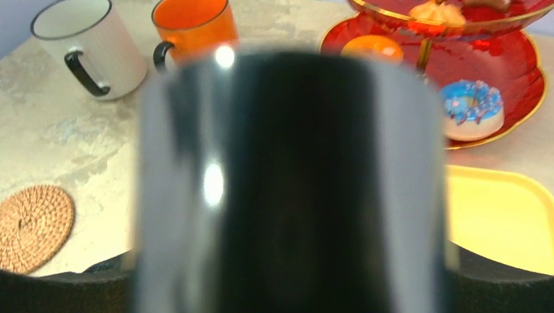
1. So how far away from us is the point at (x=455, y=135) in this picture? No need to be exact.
Approximately 0.30 m
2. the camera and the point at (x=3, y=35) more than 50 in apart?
No
